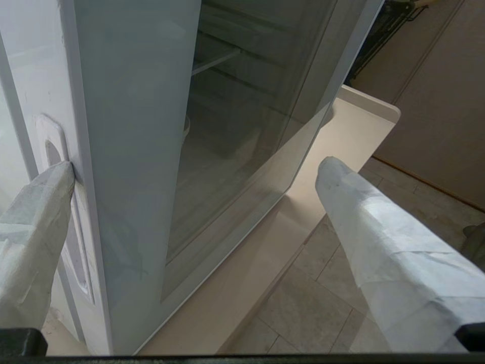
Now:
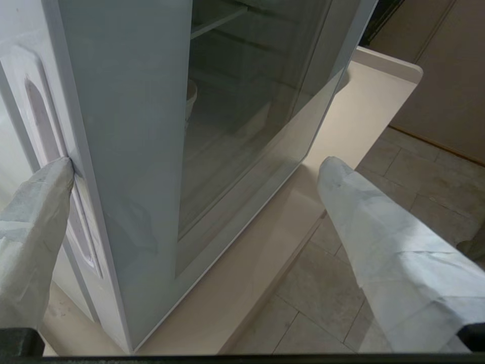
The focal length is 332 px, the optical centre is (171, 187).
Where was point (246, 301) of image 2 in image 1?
[227, 326]
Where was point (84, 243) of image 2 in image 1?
[82, 270]
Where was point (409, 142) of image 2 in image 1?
[390, 173]
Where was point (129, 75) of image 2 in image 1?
[137, 135]
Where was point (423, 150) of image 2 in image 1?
[403, 181]
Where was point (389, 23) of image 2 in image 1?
[373, 60]
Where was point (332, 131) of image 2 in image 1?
[316, 163]
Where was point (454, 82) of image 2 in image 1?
[432, 119]
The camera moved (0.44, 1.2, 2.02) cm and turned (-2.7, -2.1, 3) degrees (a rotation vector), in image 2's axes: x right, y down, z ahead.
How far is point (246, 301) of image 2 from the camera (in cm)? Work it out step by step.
Same point in image 1: (227, 326)
Lens distortion: small
With the camera's turn undone = (227, 326) rotated by (2.7, 2.1, -3) degrees = (245, 306)
Shift in y = 306 − 301 = 5 px, too small to triangulate
Estimated depth ≈ 37.9 cm
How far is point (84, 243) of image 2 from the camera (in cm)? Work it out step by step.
Same point in image 1: (82, 270)
Lens distortion: small
With the camera's turn undone = (82, 270) rotated by (2.7, 2.1, -3) degrees = (100, 257)
Shift in x = 100 − 84 = 16 px
Pixels from centre = 100 − 171 = -71 px
Depth = (focal length × move right − pixels from centre × move ahead) ÷ shift = (332 × 0.44 − (-71) × 2.02) ÷ 16 = (146.08 − (-143.42)) ÷ 16 = 289.5 ÷ 16 = 18.1 cm
